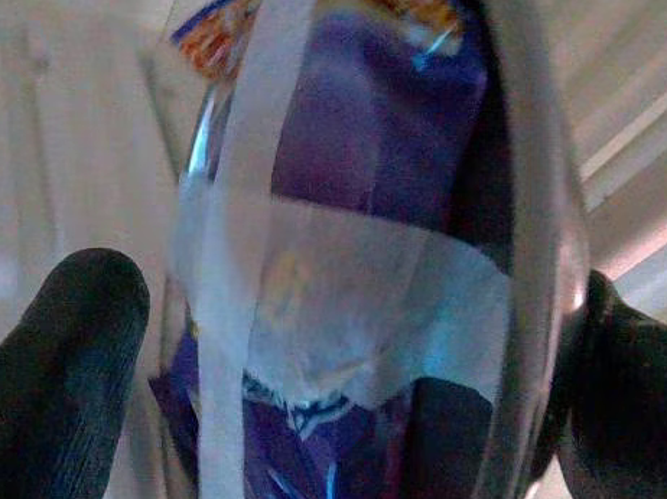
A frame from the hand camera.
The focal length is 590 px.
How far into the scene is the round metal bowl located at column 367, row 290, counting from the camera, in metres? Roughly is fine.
0.08 m
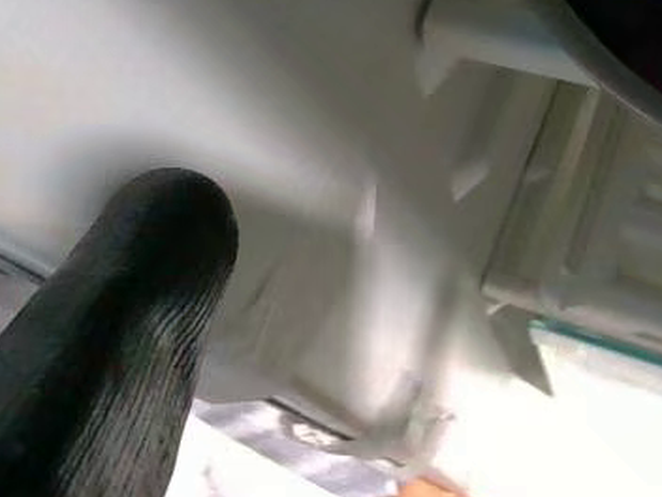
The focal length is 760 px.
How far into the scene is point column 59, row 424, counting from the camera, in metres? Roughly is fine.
0.06 m
